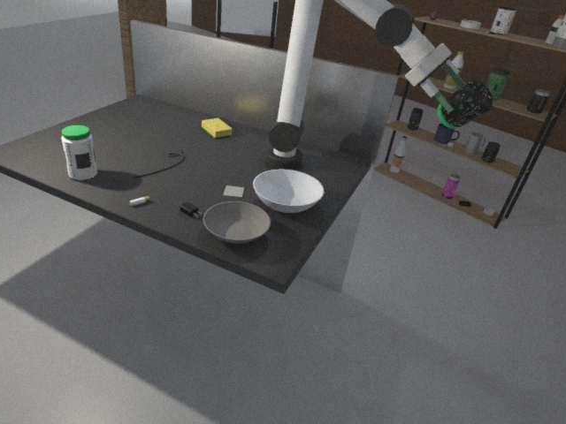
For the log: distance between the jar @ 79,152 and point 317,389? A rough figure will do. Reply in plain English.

The jar @ 79,152 and point 317,389 are 102 centimeters apart.

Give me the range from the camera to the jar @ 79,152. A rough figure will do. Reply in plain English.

The jar @ 79,152 has a depth from the camera of 108 centimeters.

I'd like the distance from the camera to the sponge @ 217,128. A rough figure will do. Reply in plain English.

The camera sees the sponge @ 217,128 at a depth of 145 centimeters.

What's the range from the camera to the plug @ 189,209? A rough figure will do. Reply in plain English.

From the lens, the plug @ 189,209 is about 104 centimeters away.

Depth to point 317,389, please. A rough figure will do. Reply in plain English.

The z-distance from the camera to point 317,389 is 138 centimeters.

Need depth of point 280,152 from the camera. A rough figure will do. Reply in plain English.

The camera sees point 280,152 at a depth of 130 centimeters.

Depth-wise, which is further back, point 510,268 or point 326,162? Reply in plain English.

As for point 510,268 and point 326,162, the farther away is point 510,268.

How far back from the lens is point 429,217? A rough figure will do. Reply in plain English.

In camera coordinates, point 429,217 has a depth of 235 centimeters.

